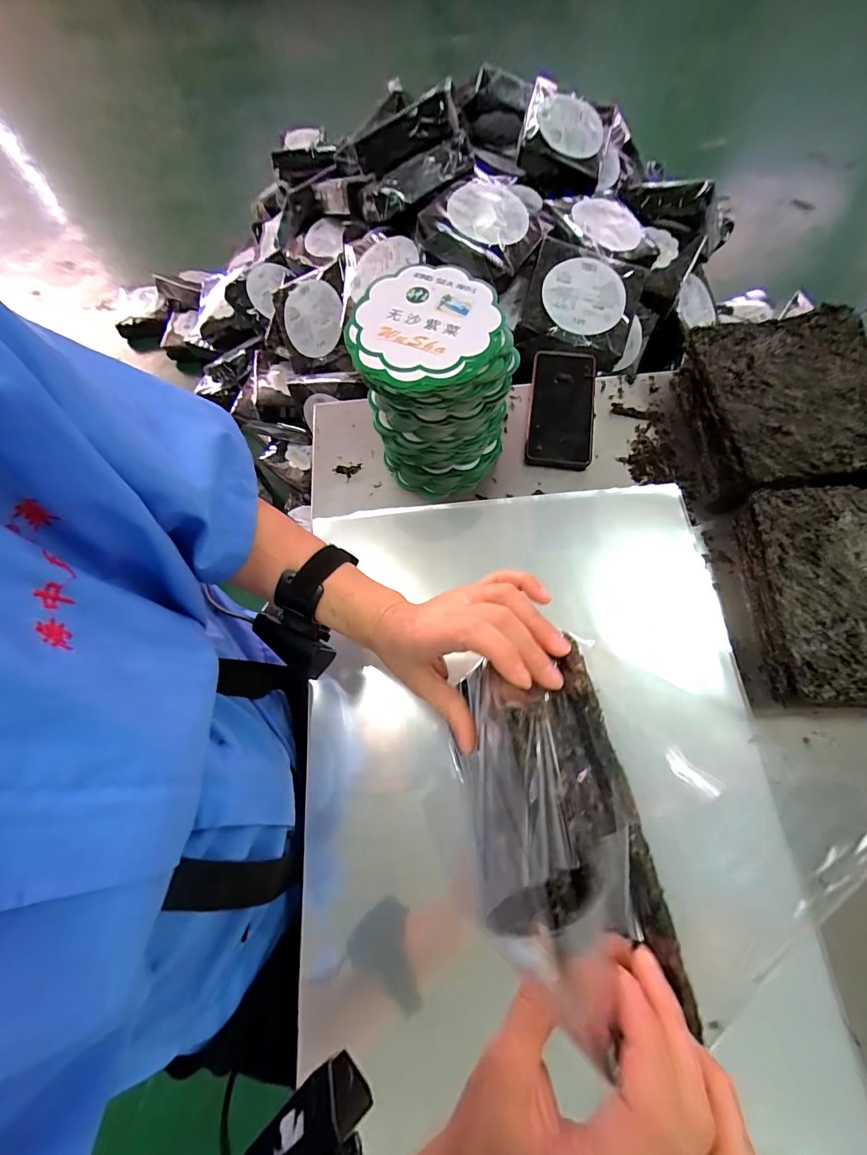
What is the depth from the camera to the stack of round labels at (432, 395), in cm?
46.7
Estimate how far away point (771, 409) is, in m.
0.453
